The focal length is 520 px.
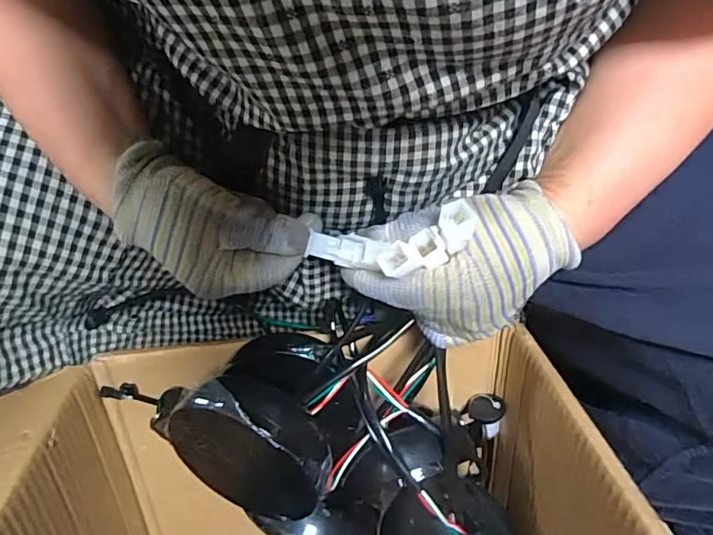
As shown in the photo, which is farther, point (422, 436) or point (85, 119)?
point (422, 436)

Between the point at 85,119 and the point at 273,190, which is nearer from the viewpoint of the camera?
the point at 85,119

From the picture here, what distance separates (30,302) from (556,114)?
36.6 centimetres

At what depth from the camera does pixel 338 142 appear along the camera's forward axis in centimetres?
31.2

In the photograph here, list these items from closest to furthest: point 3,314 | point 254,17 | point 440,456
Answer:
point 254,17 < point 3,314 < point 440,456

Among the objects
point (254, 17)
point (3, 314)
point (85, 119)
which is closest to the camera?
point (254, 17)

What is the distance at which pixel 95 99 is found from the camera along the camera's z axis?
29.5 centimetres

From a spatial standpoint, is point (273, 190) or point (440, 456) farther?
point (440, 456)

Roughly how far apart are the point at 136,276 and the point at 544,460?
33.3 cm

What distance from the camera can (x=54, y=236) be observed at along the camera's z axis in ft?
1.03

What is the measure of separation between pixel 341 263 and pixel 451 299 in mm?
71

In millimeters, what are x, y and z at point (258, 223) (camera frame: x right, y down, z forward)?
(-58, -26, 304)

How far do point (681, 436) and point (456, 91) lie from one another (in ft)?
0.87

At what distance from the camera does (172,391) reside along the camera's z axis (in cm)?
41.6

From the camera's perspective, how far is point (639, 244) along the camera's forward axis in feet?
1.04

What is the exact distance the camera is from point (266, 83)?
0.25m

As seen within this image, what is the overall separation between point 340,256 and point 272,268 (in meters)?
0.04

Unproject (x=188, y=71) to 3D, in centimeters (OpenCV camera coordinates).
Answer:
(-10.2, -11.9, 30.4)

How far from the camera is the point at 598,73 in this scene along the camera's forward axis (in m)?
0.32

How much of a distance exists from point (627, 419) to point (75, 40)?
0.45 m

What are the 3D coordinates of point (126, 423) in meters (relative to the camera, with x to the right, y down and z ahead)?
(-0.198, 0.133, 0.443)

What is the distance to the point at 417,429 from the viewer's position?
0.41 metres

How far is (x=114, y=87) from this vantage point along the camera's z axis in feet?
1.01
